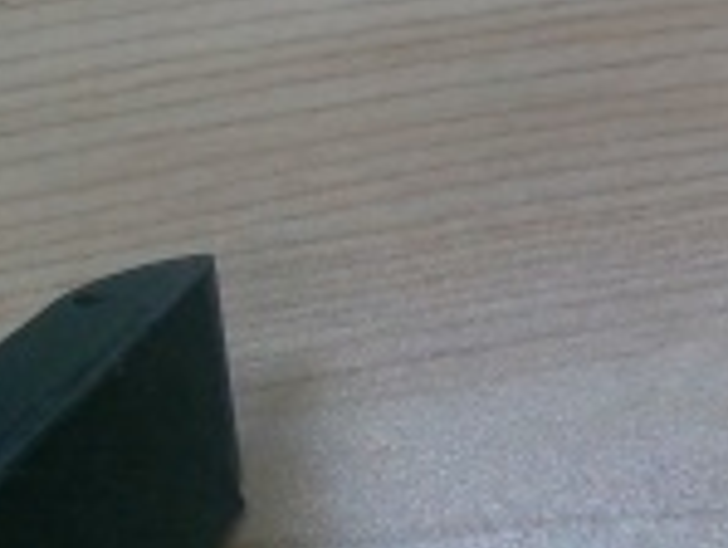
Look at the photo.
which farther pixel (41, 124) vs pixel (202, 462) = Pixel (41, 124)
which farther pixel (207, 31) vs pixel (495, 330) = Pixel (207, 31)
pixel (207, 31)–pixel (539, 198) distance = 45 mm
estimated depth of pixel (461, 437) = 102 mm
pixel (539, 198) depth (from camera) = 111 mm
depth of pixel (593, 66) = 117 mm
